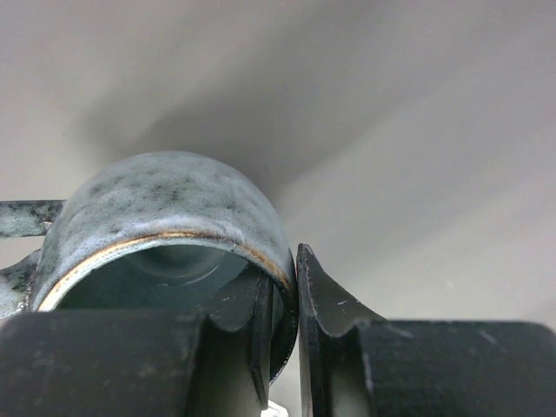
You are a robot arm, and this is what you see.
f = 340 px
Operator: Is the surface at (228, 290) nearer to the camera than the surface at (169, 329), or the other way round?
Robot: The surface at (169, 329).
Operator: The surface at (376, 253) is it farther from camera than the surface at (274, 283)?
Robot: Yes.
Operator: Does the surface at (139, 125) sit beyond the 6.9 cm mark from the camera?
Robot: Yes.
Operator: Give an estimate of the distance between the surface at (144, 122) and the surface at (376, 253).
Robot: 14.2 cm.
